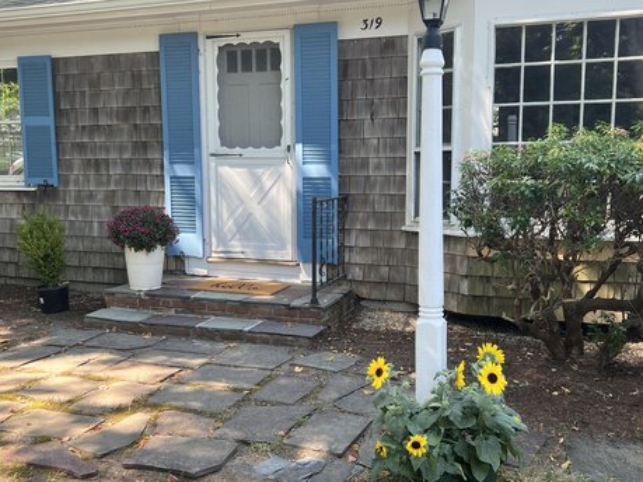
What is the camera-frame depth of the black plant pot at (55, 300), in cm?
570.7
